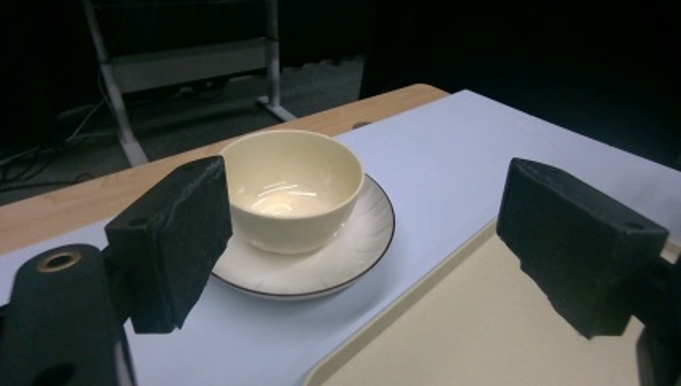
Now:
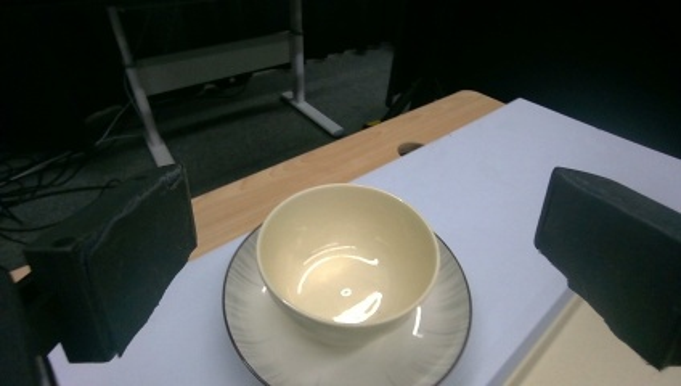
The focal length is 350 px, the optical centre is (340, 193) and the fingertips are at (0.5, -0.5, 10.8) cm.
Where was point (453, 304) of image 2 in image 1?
[381, 230]
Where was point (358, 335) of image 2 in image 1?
[298, 238]
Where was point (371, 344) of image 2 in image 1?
[310, 258]
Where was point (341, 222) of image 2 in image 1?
[286, 162]
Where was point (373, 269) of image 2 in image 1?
[313, 199]
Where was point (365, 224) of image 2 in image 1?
[307, 163]
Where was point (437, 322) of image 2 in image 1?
[366, 244]
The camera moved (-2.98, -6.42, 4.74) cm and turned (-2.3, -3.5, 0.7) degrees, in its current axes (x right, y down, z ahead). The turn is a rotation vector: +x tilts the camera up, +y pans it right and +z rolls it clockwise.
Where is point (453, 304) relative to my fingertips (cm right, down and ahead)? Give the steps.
In image 1: (381, 230)
Lens distortion: small
Without the rotation = (381, 230) rotated by (2.3, 3.5, -0.7) degrees = (403, 215)
Parallax in y = 215 - 304 = -89 px
Pixels from centre = 215 - 193 = 22 px
Depth = (focal length * move down - pixels from centre * move ahead) / parallax = (350 * (-6.42) - 22 * 4.74) / (-89) = (-2247 - 104.28) / (-89) = -2351.28 / (-89) = 26.4 cm
Right of the camera = (x - centre x) * depth / focal length = (453 - 340) * 26.4 / 350 = 8.5 cm
Down from the camera = (y - centre y) * depth / focal length = (304 - 193) * 26.4 / 350 = 8.4 cm
From the fingertips = (right, down, depth) - fingertips = (8.5, 8.4, 26.4) - (0.5, -0.5, 10.8) = (8.0, 8.9, 15.6) cm
Between the fingers? no
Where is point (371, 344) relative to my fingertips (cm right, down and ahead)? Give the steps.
In image 1: (310, 258)
Lens distortion: small
Without the rotation = (310, 258) rotated by (2.3, 3.5, -0.7) degrees = (332, 244)
Parallax in y = 244 - 344 = -100 px
Pixels from centre = 244 - 193 = 51 px
Depth = (focal length * move down - pixels from centre * move ahead) / parallax = (350 * (-6.42) - 51 * 4.74) / (-100) = (-2247 - 241.74) / (-100) = -2488.74 / (-100) = 24.9 cm
Right of the camera = (x - centre x) * depth / focal length = (371 - 340) * 24.9 / 350 = 2.2 cm
Down from the camera = (y - centre y) * depth / focal length = (344 - 193) * 24.9 / 350 = 10.7 cm
From the fingertips = (right, down, depth) - fingertips = (2.2, 10.7, 24.9) - (0.5, -0.5, 10.8) = (1.7, 11.2, 14.1) cm
Between the fingers? no
